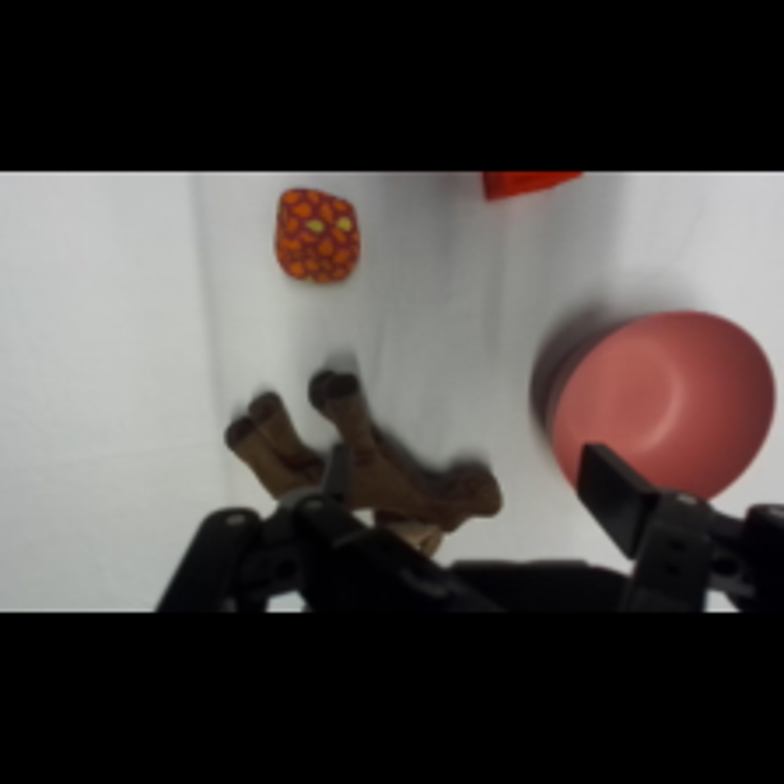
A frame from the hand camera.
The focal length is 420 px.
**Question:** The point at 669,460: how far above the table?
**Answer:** It's 2.4 cm up.

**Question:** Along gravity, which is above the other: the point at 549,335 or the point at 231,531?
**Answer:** It's the point at 231,531.

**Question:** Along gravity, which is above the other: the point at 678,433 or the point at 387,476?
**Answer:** It's the point at 387,476.

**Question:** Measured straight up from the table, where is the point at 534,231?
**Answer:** Its height is 0.0 cm.

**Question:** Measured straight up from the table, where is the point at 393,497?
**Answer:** Its height is 4.9 cm.

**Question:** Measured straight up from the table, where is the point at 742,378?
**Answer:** Its height is 4.9 cm.

